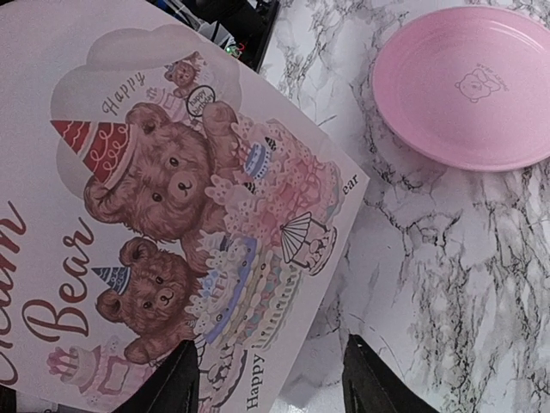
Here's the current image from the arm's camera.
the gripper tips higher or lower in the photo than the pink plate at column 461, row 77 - lower
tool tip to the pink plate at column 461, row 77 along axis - 18.5 cm
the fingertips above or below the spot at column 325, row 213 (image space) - below
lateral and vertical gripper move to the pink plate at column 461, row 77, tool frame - 17.9 cm right; 9.8 cm up
